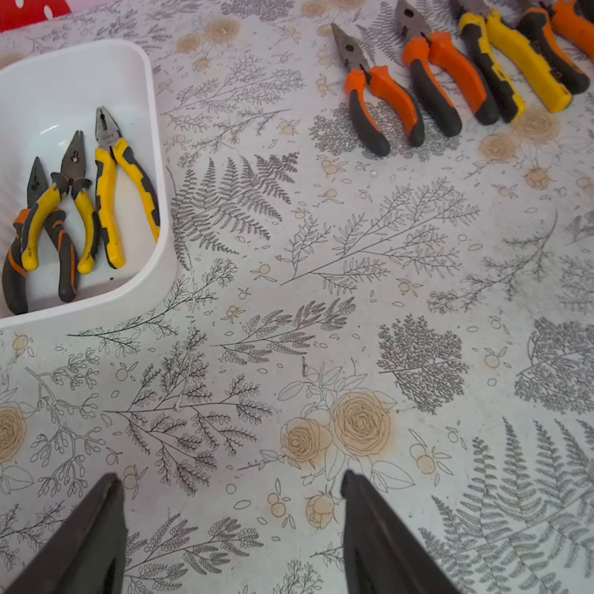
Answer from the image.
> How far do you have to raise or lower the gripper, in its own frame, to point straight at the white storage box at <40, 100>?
The gripper's vertical error to the white storage box at <40, 100>, expressed in its own frame, is 7 centimeters up.
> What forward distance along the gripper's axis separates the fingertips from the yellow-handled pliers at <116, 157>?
28 centimeters.
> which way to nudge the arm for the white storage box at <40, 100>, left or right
Left, I think.
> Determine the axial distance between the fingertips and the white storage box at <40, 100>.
About 31 centimeters.
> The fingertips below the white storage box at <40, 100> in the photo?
Yes.
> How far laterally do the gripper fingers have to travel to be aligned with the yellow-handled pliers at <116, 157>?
11 centimeters left to line up with the yellow-handled pliers at <116, 157>.
